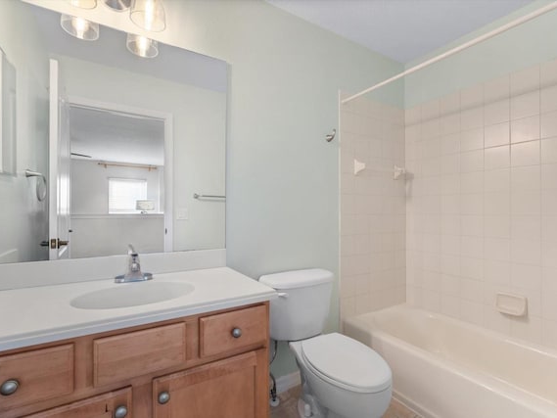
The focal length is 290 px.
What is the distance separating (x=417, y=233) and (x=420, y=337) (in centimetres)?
79

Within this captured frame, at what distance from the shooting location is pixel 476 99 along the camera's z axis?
77.3 inches

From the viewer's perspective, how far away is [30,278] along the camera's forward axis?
1213 mm

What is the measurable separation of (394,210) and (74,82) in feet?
7.18

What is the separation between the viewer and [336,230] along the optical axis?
6.71 feet

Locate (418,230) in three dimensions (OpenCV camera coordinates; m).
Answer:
(1.15, 0.18, 2.34)

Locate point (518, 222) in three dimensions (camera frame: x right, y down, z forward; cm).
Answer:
(149, 9, 175)

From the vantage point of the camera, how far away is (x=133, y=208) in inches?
56.1

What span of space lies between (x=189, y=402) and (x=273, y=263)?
2.91 feet

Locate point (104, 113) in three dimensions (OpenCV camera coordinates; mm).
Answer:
(-801, -443, 1375)

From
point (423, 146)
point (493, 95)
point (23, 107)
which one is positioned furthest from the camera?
point (423, 146)

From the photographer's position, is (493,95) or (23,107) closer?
(23,107)

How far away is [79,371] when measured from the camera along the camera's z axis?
0.85m

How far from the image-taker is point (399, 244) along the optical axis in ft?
7.82

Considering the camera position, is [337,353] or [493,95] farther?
[493,95]

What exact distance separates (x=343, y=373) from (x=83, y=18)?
6.32ft

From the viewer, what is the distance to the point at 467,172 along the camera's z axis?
2005 mm

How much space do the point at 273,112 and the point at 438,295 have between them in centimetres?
182

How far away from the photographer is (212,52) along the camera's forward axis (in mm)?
1592

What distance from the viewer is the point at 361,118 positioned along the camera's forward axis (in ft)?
7.09

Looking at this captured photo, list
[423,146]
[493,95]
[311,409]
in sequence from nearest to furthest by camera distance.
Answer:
[311,409]
[493,95]
[423,146]

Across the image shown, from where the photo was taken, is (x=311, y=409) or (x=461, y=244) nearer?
(x=311, y=409)

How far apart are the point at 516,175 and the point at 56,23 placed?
2.53 m
